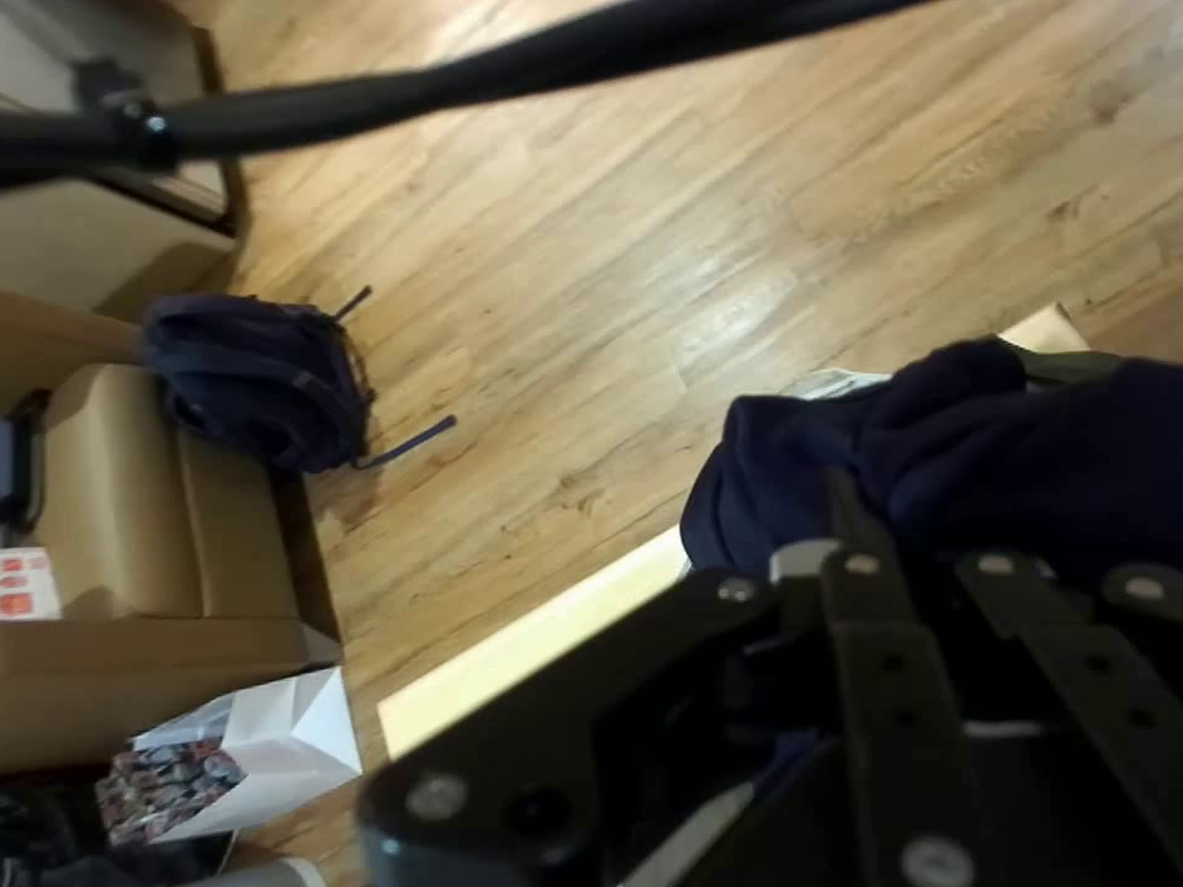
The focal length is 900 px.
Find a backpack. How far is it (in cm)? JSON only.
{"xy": [258, 381], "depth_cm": 181.1}
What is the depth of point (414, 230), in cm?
209.0
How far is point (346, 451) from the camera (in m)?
1.968
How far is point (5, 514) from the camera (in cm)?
167.5
